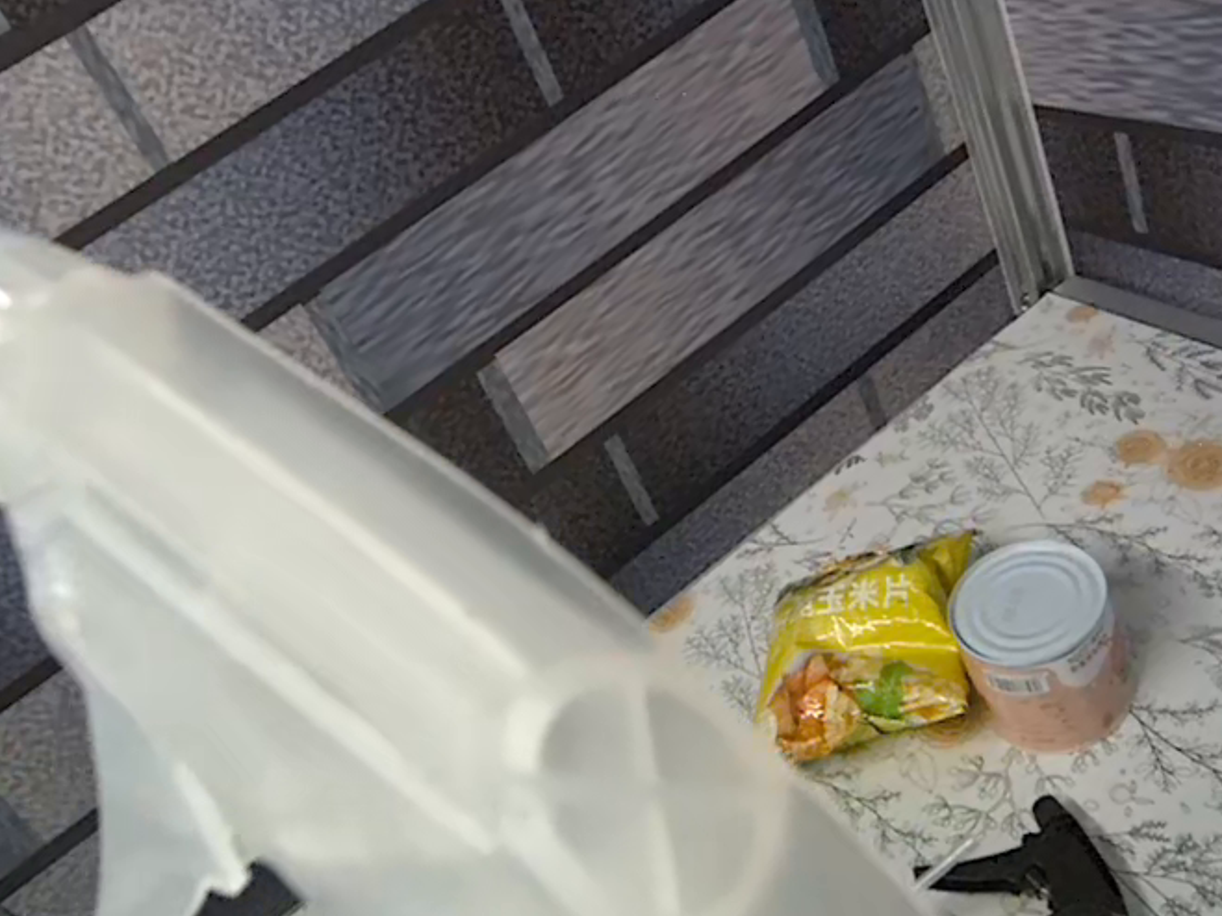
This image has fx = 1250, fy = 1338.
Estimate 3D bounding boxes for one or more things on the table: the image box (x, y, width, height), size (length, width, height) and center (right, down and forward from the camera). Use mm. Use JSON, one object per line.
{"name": "pink jar", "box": [949, 538, 182, 215], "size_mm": [70, 68, 61], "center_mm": [208, 87, 599]}

